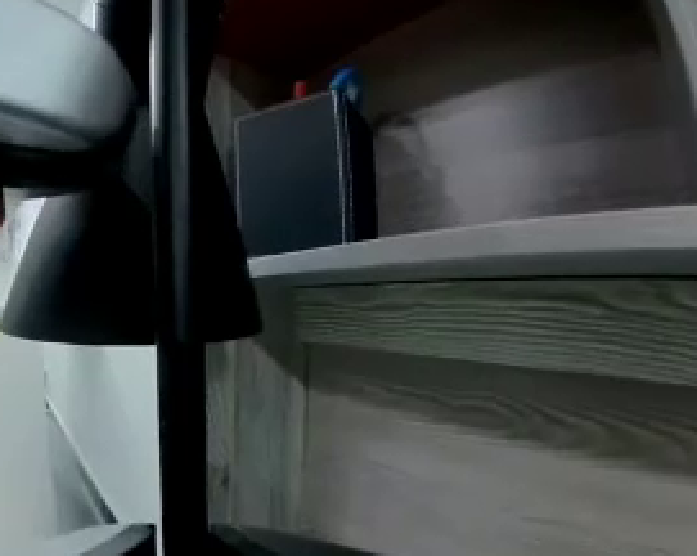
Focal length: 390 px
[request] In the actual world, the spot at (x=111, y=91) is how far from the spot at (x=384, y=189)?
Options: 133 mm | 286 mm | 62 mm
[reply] 286 mm
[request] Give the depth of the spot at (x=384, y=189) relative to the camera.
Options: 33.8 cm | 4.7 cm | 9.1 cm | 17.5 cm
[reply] 33.8 cm
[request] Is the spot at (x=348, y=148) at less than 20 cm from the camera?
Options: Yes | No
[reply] No
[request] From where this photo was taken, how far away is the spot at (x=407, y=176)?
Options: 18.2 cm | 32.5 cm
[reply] 32.5 cm
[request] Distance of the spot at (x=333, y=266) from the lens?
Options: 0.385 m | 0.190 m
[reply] 0.190 m
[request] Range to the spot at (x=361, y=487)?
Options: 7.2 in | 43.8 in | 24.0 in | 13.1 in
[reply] 13.1 in
